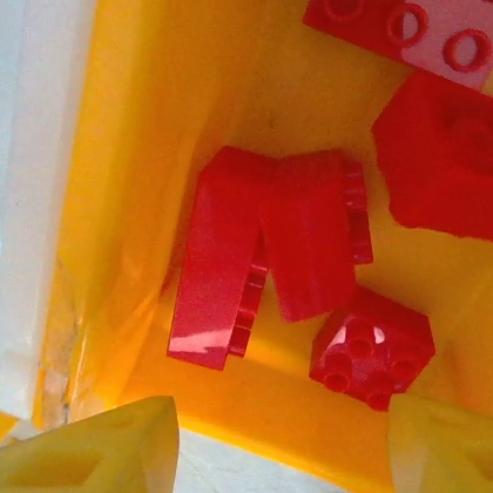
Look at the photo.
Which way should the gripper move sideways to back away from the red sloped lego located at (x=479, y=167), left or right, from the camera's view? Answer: left
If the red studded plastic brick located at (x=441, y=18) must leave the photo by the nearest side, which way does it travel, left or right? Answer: right
